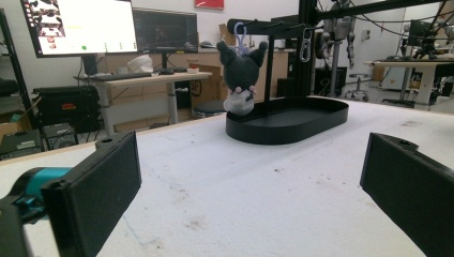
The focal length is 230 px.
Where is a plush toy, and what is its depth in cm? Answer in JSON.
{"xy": [241, 65], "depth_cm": 40.6}
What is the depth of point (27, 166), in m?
0.305
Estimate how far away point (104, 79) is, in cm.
139.8
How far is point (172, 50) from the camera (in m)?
1.936
